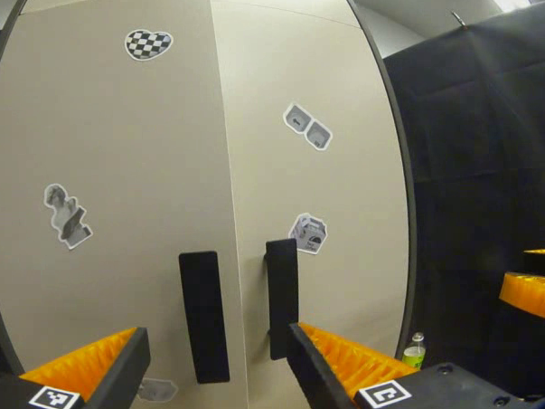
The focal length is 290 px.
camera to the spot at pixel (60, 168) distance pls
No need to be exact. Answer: Approximately 20 centimeters.
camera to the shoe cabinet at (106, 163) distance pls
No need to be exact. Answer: Approximately 21 centimeters.
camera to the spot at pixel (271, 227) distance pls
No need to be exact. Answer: Approximately 30 centimeters.
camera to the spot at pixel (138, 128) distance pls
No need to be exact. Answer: Approximately 22 centimeters.
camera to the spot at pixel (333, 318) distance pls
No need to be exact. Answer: Approximately 33 centimeters.
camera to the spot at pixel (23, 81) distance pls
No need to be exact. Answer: Approximately 19 centimeters.
